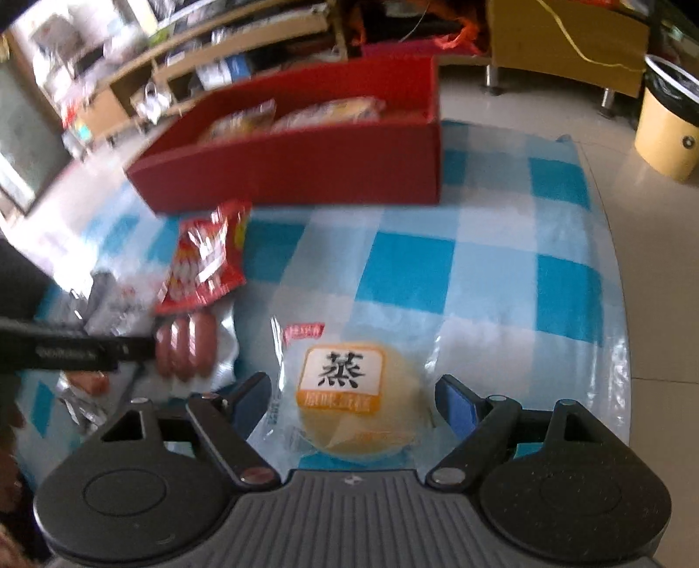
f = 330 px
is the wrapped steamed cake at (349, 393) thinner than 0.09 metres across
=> yes
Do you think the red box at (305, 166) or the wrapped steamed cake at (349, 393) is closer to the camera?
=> wrapped steamed cake
